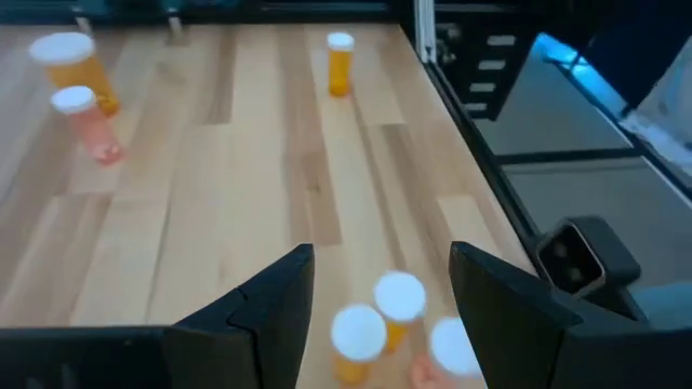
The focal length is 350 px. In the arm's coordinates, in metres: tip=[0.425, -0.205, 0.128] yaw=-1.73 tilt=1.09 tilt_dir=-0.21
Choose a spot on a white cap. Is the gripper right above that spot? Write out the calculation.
White cap: at (359, 329)
Where the gripper would land: (358, 342)
Offset right in the picture ≈ 0.001 m
Offset up in the picture ≈ 0.006 m
Picture right, in the arm's axes = (cos(yaw), sin(yaw)) = (cos(-1.73), sin(-1.73)) = (-0.159, -0.987)
Picture up, in the arm's axes = (-sin(yaw), cos(yaw)) = (0.987, -0.159)
Move = offset right · picture right + offset up · picture up = 0.001 · (-0.159, -0.987) + 0.006 · (0.987, -0.159) = (0.006, -0.002) m
New position = tip + move = (0.425, -0.205) + (0.006, -0.002) = (0.431, -0.207) m
Length of the move = √(0.006² + (-0.002)²) = 0.006 m
Lined up (within 0.02 m)? 0.006 < 0.02, so yes
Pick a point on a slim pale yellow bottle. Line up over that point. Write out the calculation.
Slim pale yellow bottle: at (63, 50)
Where the gripper would land: (358, 342)
Offset right in the picture ≈ -0.249 m
Offset up in the picture ≈ 0.230 m
Picture right, in the arm's axes = (cos(yaw), sin(yaw)) = (cos(-1.73), sin(-1.73)) = (-0.159, -0.987)
Picture up, in the arm's axes = (-sin(yaw), cos(yaw)) = (0.987, -0.159)
Move = offset right · picture right + offset up · picture up = -0.249 · (-0.159, -0.987) + 0.230 · (0.987, -0.159) = (0.267, 0.209) m
New position = tip + move = (0.425, -0.205) + (0.267, 0.209) = (0.692, 0.004) m
Length of the move = √(0.267² + 0.209²) = 0.339 m
Lined up before moving (within 0.02 m)? 0.339 ≥ 0.02, so no
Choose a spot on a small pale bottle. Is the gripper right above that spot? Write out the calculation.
Small pale bottle: at (72, 101)
Where the gripper would land: (358, 342)
Offset right in the picture ≈ -0.211 m
Offset up in the picture ≈ 0.166 m
Picture right, in the arm's axes = (cos(yaw), sin(yaw)) = (cos(-1.73), sin(-1.73)) = (-0.159, -0.987)
Picture up, in the arm's axes = (-sin(yaw), cos(yaw)) = (0.987, -0.159)
Move = offset right · picture right + offset up · picture up = -0.211 · (-0.159, -0.987) + 0.166 · (0.987, -0.159) = (0.197, 0.182) m
New position = tip + move = (0.425, -0.205) + (0.197, 0.182) = (0.622, -0.023) m
Length of the move = √(0.197² + 0.182²) = 0.268 m
Lined up (within 0.02 m)? 0.268 ≥ 0.02, so no
